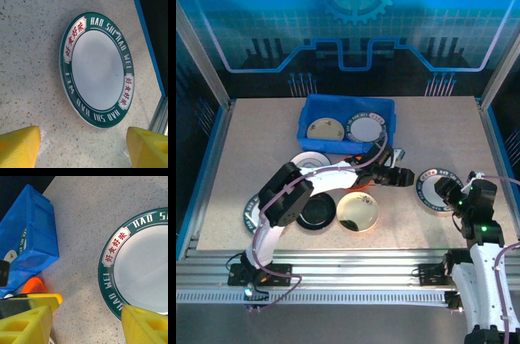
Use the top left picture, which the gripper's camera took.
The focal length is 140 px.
The plate at (97, 70) is positioned to the gripper's right.
Moving straight along its axis, the tool tip reaches the level of the plate at (97, 70) after 5.8 inches.
